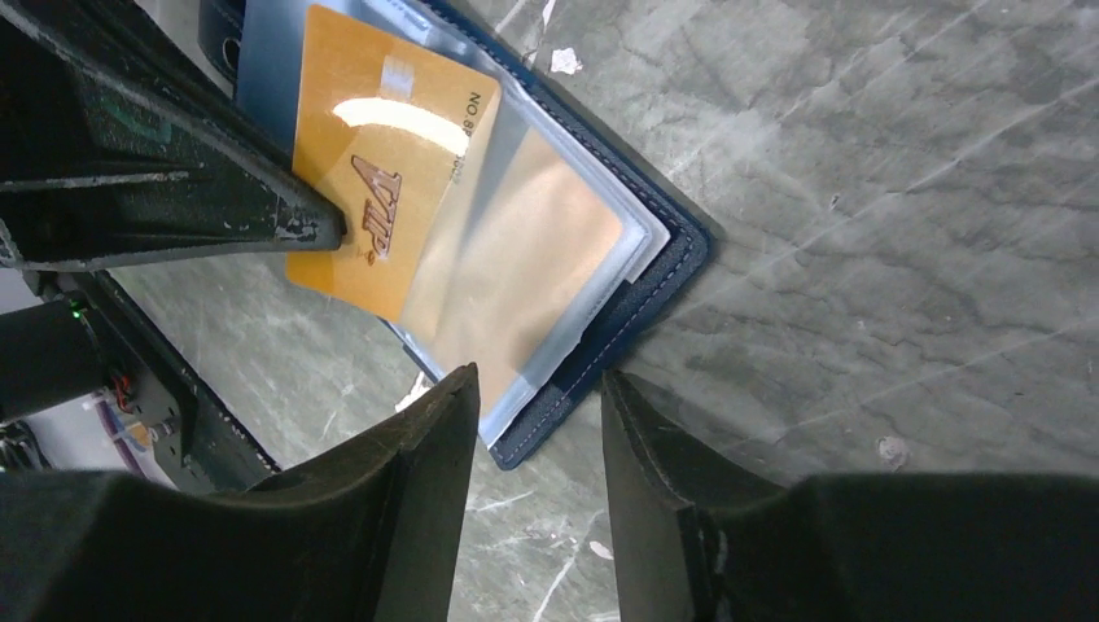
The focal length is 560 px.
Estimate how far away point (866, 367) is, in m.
0.115
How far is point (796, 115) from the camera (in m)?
0.107
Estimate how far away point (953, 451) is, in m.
0.110
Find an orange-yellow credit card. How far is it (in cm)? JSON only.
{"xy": [398, 106], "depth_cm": 14.7}
